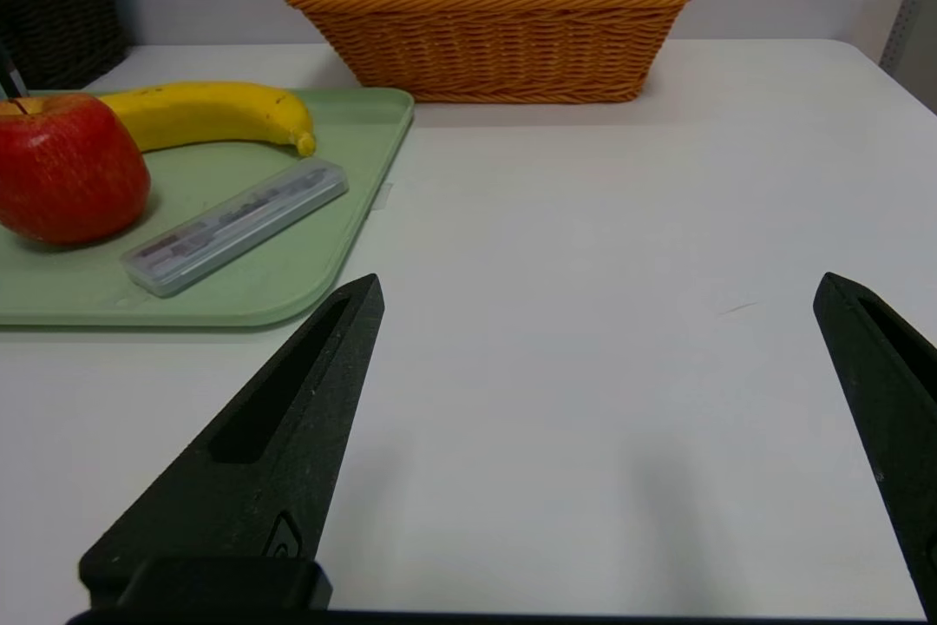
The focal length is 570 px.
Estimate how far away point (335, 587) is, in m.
0.175
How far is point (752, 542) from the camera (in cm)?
18.3
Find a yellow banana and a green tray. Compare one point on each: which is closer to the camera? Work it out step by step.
Yellow banana: pixel (175, 114), depth: about 38.1 cm
Green tray: pixel (55, 287), depth: about 28.4 cm
Depths: 28.4 < 38.1
Answer: green tray
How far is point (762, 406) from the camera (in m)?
0.224
